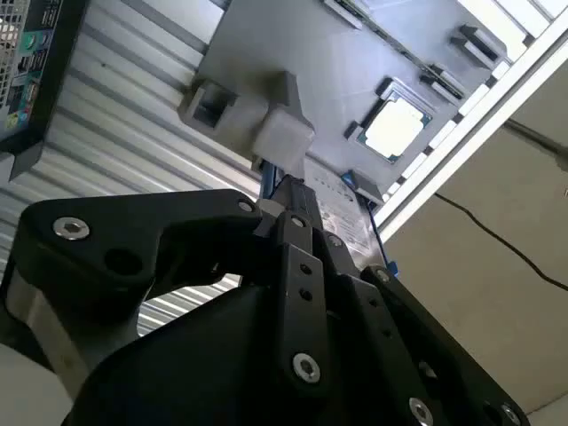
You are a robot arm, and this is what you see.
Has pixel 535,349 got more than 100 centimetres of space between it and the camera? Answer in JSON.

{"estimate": true}

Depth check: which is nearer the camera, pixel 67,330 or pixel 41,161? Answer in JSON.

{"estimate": "pixel 67,330"}

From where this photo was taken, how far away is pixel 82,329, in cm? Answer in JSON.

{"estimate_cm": 6.6}

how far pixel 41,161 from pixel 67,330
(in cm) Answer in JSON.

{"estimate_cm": 37.6}

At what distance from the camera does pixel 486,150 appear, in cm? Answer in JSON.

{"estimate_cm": 126.3}

